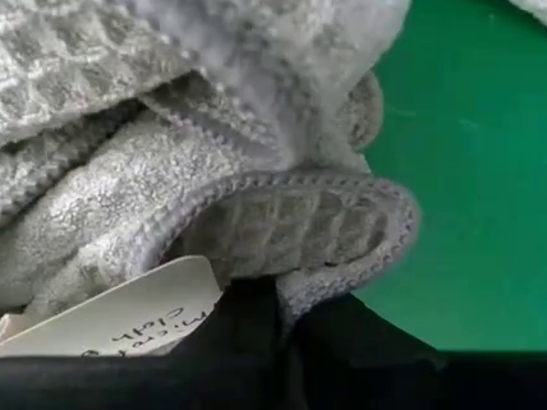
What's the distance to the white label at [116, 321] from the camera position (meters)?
I'd estimate 0.085 metres.

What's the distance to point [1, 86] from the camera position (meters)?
I'd estimate 0.067 metres.

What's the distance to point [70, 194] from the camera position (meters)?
I'd estimate 0.079 metres.

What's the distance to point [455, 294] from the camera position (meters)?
I'd estimate 0.125 metres.

